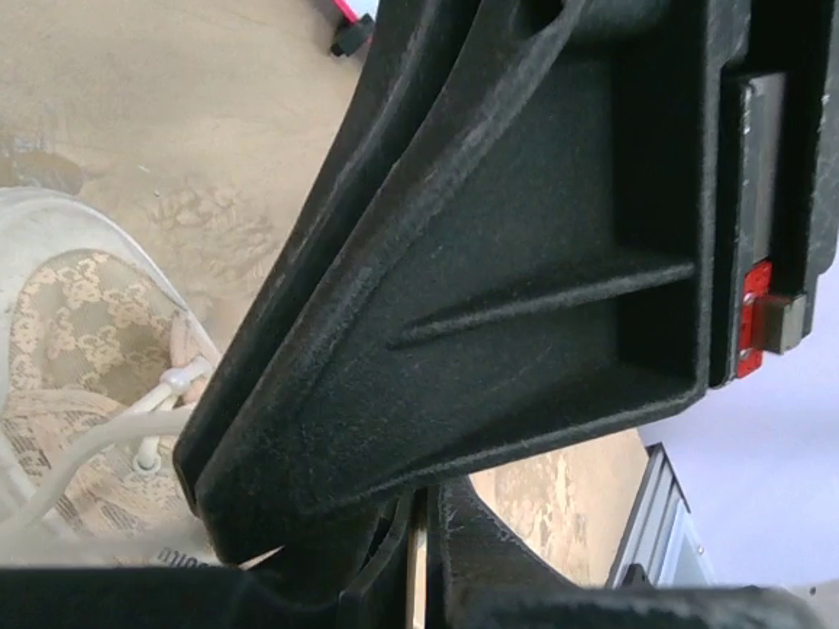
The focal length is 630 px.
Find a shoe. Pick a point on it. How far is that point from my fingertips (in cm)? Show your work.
Where the fingertips would meet: at (424, 459), depth ≈ 14.8 cm
Shoe: at (39, 351), depth ≈ 19.3 cm
Forward = object depth - fingertip depth = 19.3 - 14.8 = 4.5 cm
Right of the fingertips ≈ -12.3 cm
Down from the fingertips ≈ -2.6 cm
Total distance = sqrt(forward^2 + right^2 + down^2) = sqrt(4.5^2 + (-12.3)^2 + (-2.6)^2) = 13.4 cm
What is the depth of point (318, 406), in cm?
7.9
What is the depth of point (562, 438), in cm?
9.6
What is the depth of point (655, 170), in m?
0.088
